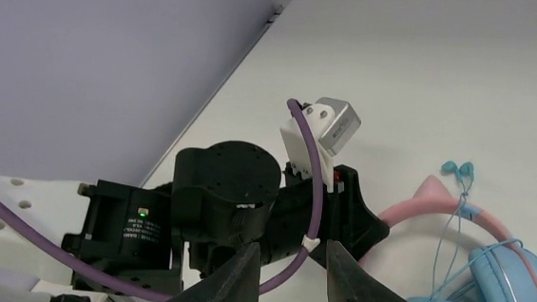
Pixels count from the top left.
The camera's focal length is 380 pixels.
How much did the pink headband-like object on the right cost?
I can't tell its cost from this photo.
Along the tool's pointing axis, how far past the tip is the spot located at column 513, row 281?
7.0 cm.
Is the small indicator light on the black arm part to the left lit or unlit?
Lit, glowing green
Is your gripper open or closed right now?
Slightly open
Relative to my fingertips, how far to the side is the spot located at column 513, row 281?
Right by 18.1 cm.
